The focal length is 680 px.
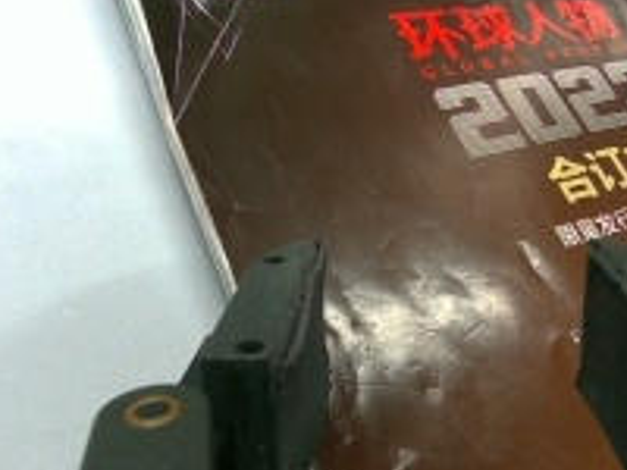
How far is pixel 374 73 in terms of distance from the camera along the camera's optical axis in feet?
0.561

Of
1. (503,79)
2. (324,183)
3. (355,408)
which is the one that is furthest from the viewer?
(503,79)

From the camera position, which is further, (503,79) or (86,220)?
(503,79)

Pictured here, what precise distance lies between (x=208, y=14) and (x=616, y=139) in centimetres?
11.1

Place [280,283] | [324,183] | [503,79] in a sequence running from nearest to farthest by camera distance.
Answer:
[280,283]
[324,183]
[503,79]

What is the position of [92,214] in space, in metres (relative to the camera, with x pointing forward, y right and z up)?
(0.142, -0.043, 0.004)

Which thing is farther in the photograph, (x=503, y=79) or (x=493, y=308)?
(x=503, y=79)

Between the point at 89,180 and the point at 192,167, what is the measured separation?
2.2 centimetres

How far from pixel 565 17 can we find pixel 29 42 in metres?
0.147

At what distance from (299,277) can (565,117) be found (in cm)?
11.8

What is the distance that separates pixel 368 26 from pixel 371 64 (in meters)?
0.013

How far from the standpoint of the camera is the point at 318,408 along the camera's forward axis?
93 millimetres

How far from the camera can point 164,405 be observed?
0.071 meters

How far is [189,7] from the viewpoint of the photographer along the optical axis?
0.164m

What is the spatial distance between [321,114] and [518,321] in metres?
0.065

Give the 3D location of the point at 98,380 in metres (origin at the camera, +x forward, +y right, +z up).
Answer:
(0.126, -0.037, -0.026)

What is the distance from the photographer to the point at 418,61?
0.177 meters

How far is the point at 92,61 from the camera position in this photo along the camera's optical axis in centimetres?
16.3

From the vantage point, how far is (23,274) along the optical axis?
5.25 inches

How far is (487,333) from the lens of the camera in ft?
0.457

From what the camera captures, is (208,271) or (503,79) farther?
(503,79)

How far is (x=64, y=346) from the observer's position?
0.419 feet

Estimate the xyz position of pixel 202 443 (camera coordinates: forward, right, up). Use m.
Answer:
(0.064, -0.010, -0.019)
